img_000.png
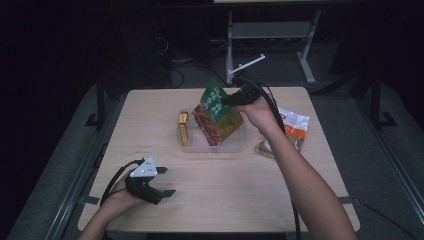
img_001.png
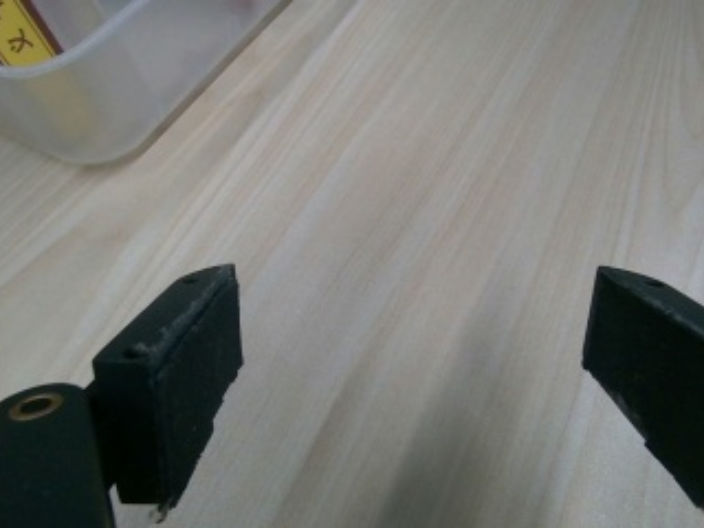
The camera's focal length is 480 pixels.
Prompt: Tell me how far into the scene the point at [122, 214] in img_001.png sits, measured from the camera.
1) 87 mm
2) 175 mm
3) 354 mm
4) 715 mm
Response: 2

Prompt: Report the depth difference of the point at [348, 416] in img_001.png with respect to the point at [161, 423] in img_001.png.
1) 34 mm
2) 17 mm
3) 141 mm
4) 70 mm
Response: 4

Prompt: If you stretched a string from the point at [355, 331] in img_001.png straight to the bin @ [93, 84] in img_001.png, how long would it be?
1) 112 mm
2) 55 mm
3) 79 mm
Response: 1

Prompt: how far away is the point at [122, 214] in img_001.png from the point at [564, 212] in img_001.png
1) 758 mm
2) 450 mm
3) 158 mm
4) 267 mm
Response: 3

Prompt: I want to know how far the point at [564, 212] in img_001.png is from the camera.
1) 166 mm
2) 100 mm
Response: 1

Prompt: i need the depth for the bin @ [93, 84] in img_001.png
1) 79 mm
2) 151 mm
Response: 2

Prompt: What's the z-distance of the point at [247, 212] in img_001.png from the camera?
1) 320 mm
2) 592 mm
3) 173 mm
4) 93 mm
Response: 3

